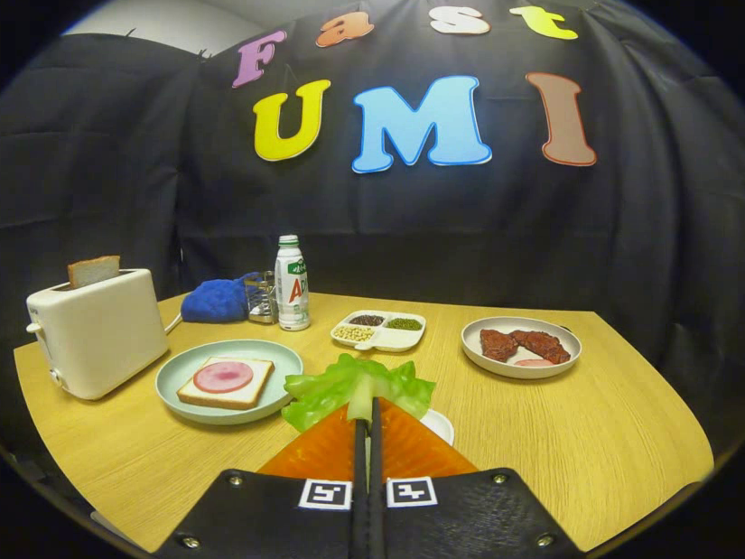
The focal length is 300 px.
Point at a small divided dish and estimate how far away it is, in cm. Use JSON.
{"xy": [392, 340], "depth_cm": 49.8}
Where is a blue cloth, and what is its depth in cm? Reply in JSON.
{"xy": [215, 302], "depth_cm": 58.8}
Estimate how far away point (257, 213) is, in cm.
87.4
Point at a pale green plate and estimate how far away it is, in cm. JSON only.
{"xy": [251, 349], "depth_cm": 44.3}
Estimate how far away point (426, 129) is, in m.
0.621
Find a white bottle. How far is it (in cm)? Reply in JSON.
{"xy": [292, 290], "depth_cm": 54.8}
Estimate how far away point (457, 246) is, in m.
0.676
